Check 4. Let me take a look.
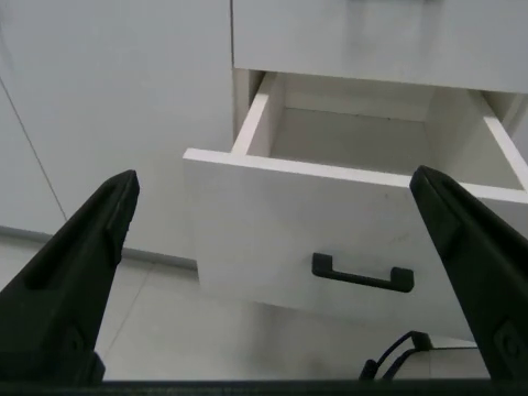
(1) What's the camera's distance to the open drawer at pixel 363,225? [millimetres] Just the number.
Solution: 336
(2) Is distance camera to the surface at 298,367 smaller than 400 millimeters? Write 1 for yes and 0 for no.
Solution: 0
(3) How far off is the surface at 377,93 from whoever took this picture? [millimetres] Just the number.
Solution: 674
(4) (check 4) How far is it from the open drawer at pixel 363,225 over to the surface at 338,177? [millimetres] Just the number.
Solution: 58
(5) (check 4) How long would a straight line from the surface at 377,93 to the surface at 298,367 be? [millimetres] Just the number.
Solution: 534
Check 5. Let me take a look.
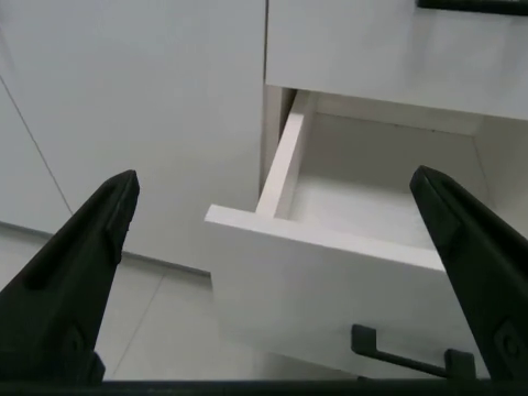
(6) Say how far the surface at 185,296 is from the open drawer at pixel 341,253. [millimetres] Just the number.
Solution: 549
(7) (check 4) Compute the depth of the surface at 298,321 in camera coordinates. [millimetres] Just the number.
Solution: 727
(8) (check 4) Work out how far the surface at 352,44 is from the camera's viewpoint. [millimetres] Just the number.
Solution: 441
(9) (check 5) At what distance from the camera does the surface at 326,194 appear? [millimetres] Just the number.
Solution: 534
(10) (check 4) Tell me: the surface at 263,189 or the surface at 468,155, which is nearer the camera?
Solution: surface at 263,189
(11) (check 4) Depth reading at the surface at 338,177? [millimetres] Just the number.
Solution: 309
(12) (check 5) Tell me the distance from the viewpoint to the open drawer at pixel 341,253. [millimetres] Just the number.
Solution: 263
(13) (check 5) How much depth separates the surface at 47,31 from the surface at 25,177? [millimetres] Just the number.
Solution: 199
